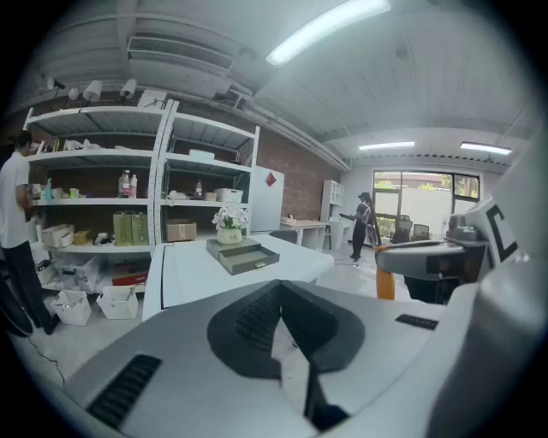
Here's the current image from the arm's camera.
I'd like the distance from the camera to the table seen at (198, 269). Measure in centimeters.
42.6 cm.
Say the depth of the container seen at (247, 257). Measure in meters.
0.597 m.
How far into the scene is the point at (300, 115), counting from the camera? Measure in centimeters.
219.5 cm.
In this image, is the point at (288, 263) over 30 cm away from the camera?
Yep.
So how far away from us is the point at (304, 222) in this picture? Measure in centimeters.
262.8 cm.
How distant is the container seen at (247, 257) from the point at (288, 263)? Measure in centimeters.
19.3 cm.
